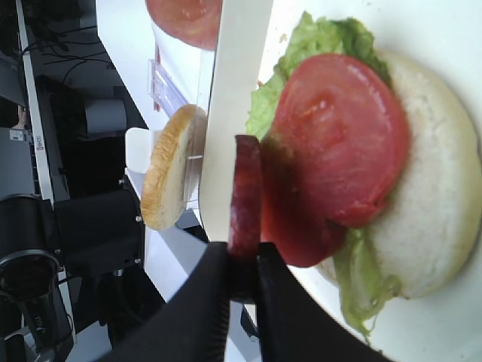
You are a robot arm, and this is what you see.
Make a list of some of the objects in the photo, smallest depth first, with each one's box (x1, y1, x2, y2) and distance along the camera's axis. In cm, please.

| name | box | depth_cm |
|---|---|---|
| bread bun | [368, 51, 482, 298] | 11.0 |
| white plate | [200, 0, 482, 362] | 11.1 |
| green lettuce leaf | [246, 12, 391, 140] | 11.7 |
| green lettuce leaf | [333, 229, 401, 341] | 12.3 |
| bread bun | [141, 105, 207, 230] | 21.9 |
| clear plastic container | [149, 60, 188, 118] | 36.1 |

